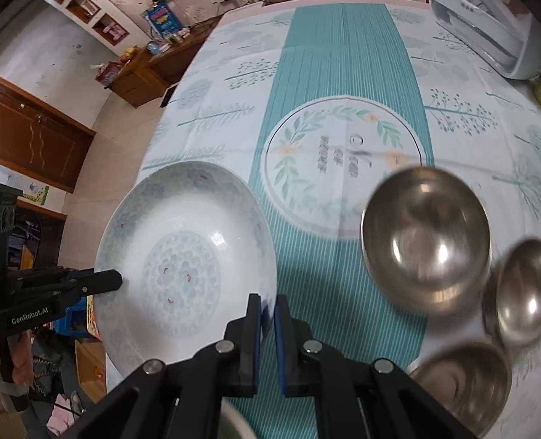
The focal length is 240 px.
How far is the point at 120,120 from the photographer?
214.3 centimetres

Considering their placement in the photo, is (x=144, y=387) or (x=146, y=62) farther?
(x=146, y=62)

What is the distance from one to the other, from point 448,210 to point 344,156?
0.446 ft

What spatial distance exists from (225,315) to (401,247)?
0.519 feet

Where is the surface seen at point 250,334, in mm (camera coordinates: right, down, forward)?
(-8, 43, 79)

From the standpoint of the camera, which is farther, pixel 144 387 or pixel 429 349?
pixel 429 349

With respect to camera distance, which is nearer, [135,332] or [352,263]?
[135,332]

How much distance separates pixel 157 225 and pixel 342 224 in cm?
18.0

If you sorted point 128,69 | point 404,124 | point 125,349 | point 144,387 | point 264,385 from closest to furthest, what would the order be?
1. point 144,387
2. point 125,349
3. point 264,385
4. point 404,124
5. point 128,69

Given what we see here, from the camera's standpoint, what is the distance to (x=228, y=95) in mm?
366

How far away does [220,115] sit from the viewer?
13.99 inches

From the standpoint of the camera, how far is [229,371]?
2.54 inches

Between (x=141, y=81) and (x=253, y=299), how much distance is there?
7.787 feet

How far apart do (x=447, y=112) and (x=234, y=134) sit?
31.1 centimetres

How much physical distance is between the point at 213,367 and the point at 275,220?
21.3cm

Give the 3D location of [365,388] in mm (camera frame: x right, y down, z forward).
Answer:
(32, 55, 57)

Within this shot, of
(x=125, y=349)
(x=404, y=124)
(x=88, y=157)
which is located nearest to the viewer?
(x=125, y=349)

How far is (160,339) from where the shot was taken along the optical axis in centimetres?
14.6

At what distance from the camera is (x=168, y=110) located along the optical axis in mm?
424

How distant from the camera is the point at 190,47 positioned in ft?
4.66

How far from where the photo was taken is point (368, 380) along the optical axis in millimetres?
58

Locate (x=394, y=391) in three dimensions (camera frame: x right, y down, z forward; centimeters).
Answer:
(3.7, 4.9, 4.7)

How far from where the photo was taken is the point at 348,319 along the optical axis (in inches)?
8.19
